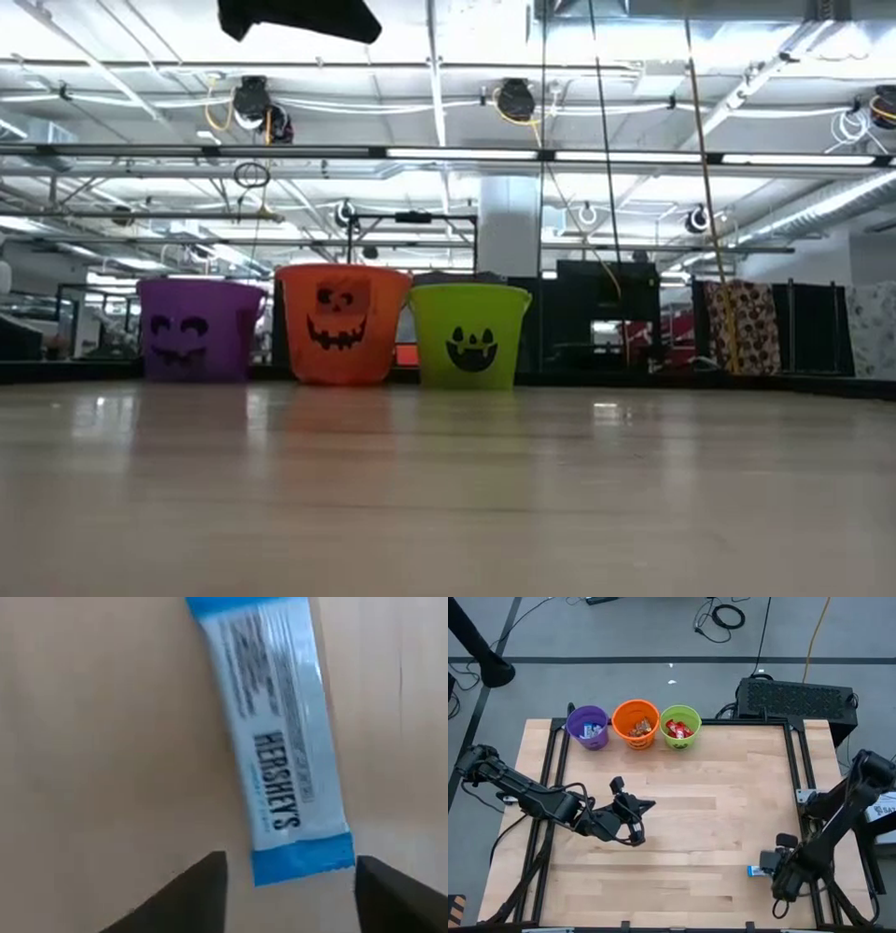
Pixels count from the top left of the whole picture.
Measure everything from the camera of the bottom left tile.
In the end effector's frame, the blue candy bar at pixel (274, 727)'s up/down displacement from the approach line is 3.4 cm up.
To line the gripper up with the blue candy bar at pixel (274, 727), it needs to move 0.6 cm to the left.
